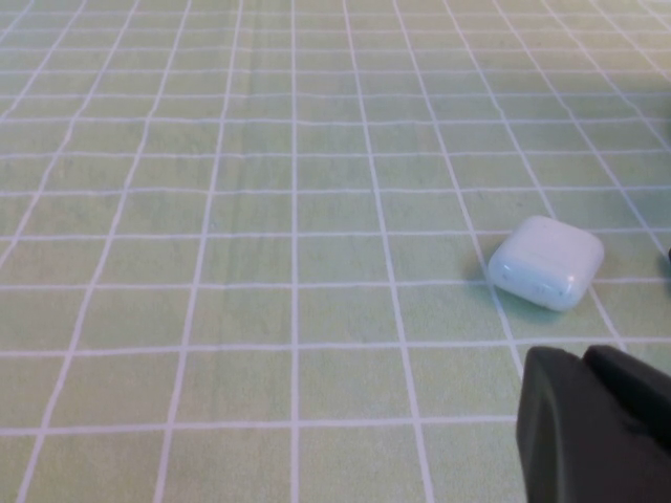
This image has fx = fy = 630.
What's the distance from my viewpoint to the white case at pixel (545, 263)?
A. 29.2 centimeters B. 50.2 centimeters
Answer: A
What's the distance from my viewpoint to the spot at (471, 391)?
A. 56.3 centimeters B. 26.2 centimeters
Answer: B
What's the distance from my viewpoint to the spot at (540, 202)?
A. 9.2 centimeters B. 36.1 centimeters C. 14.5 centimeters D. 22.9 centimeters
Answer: B
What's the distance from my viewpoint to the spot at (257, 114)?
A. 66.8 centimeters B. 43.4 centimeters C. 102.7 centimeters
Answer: B
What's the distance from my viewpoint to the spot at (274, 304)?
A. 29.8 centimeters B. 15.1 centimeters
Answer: A
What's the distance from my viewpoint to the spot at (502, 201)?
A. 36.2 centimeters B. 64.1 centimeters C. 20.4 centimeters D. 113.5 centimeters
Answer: A
